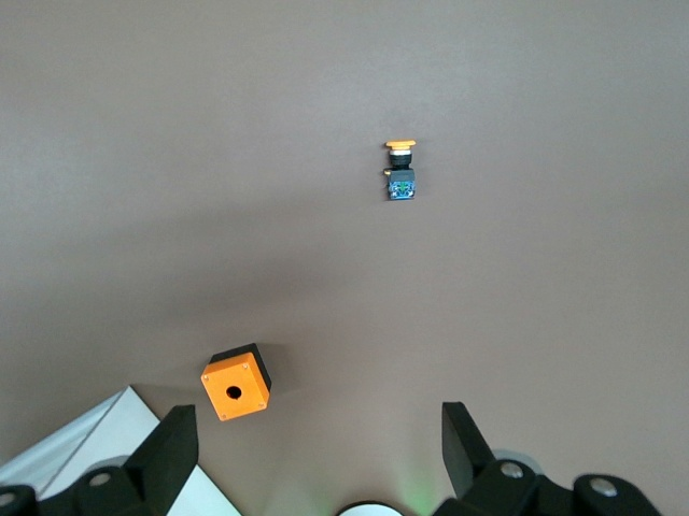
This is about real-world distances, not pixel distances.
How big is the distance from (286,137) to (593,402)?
2.150 ft

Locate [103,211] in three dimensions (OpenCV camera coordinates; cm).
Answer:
(-34.2, -6.8, 58.2)

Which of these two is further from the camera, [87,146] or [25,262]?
[25,262]

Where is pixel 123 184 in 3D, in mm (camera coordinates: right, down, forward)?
(-310, -105, 573)

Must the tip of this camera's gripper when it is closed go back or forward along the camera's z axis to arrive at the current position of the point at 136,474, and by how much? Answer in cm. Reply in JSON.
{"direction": "back", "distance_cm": 4.8}

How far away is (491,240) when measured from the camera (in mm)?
613

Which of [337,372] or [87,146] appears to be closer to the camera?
[87,146]

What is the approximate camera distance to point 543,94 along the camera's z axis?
56.1cm

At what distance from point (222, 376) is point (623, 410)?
0.662 meters

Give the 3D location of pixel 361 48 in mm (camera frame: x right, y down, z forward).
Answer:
(18, -274, 538)

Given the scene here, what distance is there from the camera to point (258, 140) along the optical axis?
564 millimetres

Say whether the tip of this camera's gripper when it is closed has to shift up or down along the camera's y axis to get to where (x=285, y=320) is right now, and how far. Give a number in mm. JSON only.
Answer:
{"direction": "down", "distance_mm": 34}

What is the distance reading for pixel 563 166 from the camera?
0.587 metres

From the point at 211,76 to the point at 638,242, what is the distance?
2.157ft

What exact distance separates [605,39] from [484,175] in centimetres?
23.0

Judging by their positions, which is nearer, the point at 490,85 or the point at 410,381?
the point at 490,85

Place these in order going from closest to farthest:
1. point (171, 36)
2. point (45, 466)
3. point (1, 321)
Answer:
point (171, 36) < point (45, 466) < point (1, 321)

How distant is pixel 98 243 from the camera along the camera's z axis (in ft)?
1.948

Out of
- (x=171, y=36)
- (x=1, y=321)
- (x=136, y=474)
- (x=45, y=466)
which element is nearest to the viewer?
(x=136, y=474)

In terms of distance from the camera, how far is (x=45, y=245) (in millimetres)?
592

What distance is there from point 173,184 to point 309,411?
1.341ft

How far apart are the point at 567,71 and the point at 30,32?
0.695 meters

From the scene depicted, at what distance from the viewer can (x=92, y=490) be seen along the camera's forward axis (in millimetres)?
100

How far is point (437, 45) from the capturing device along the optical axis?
0.540m

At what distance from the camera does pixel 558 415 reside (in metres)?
0.699

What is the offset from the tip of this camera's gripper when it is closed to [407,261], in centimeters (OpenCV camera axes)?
(10.0, -5.7, 45.3)

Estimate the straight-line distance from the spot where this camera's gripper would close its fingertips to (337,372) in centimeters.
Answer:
51.3
